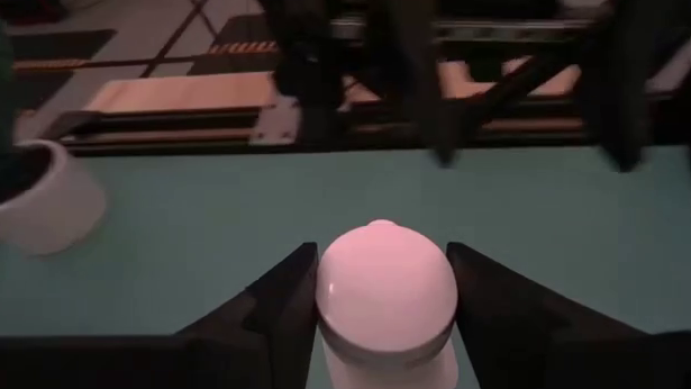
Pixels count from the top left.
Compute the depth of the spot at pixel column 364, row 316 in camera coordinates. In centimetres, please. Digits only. 8.6
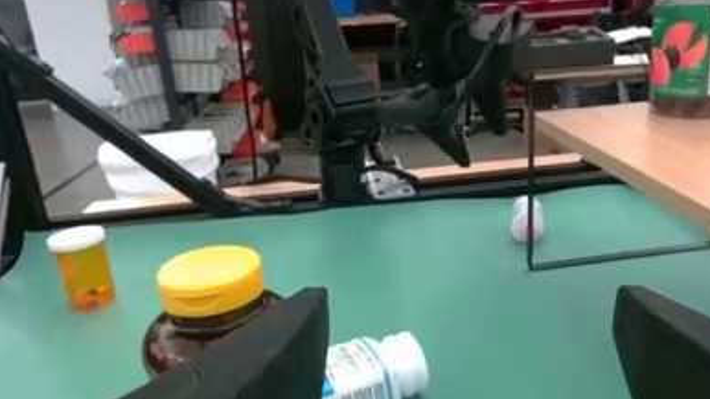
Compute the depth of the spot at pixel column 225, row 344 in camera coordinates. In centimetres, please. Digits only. 8.1
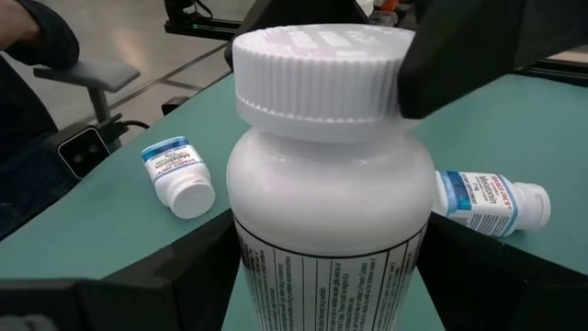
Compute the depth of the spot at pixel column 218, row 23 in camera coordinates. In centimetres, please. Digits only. 67.2
